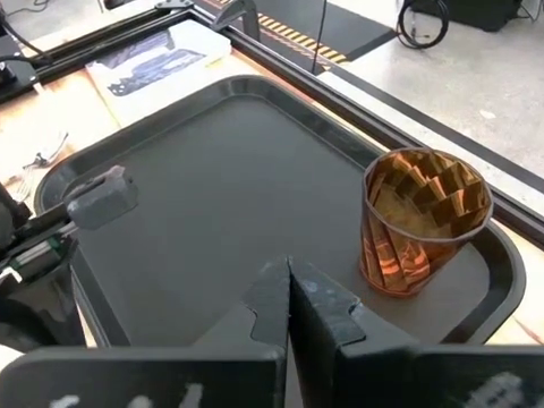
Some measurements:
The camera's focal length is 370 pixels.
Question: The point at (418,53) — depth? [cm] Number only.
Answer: 222.1

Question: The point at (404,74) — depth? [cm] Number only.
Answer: 210.4

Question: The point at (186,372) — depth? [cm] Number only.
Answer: 3.4

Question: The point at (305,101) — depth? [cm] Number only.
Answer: 51.1

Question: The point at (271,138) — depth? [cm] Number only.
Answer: 50.0

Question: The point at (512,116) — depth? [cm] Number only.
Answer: 181.0

